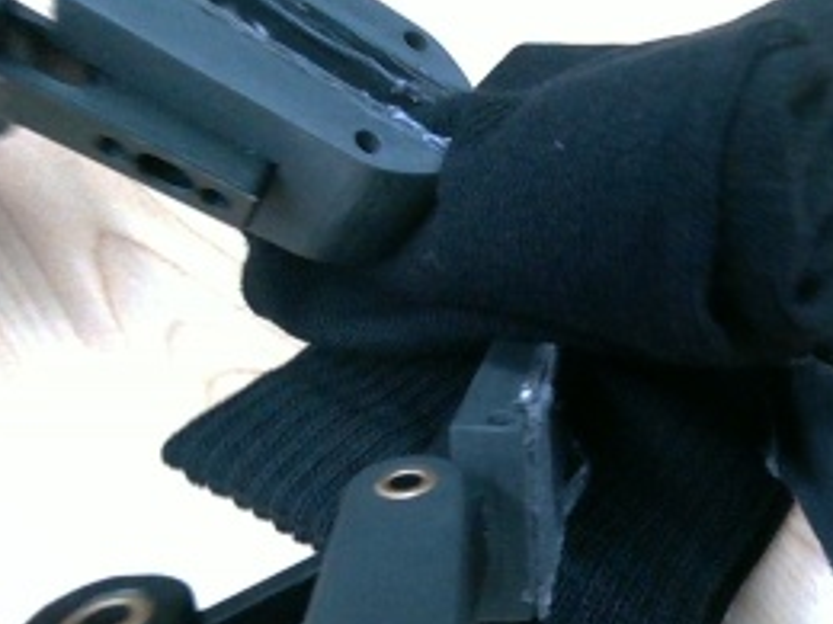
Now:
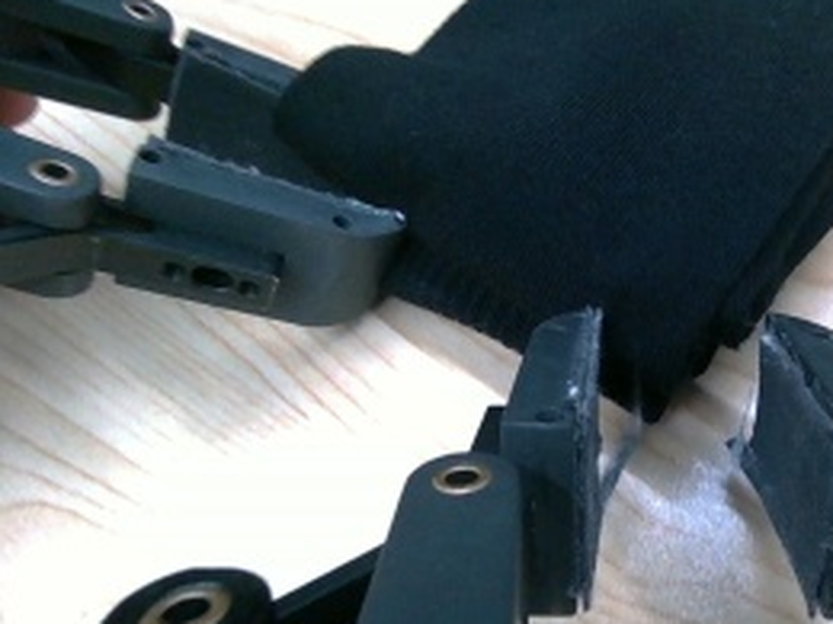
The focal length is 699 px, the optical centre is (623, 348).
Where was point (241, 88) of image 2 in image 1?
moved
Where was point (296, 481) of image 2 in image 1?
hidden
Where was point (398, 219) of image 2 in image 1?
moved
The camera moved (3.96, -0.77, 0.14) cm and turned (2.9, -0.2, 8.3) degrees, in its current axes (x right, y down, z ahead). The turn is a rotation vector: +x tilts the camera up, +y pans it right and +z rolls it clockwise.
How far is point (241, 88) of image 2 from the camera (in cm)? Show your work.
Same point in image 1: it moved, so can't triangulate
Estimated depth ≈ 12.5 cm
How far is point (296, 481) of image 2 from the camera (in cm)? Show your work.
Same point in image 1: hidden, so can't triangulate
Estimated depth ≈ 11.7 cm
